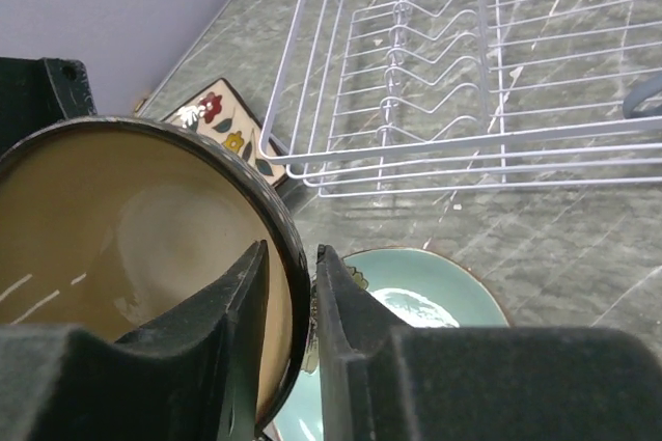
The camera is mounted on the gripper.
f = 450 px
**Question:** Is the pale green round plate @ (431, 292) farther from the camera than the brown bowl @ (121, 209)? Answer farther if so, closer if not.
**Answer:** farther

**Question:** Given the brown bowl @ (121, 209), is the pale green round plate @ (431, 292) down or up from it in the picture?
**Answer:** down

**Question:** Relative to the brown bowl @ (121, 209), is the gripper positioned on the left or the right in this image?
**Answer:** right

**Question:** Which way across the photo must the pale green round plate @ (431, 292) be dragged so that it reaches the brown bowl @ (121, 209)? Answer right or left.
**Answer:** left

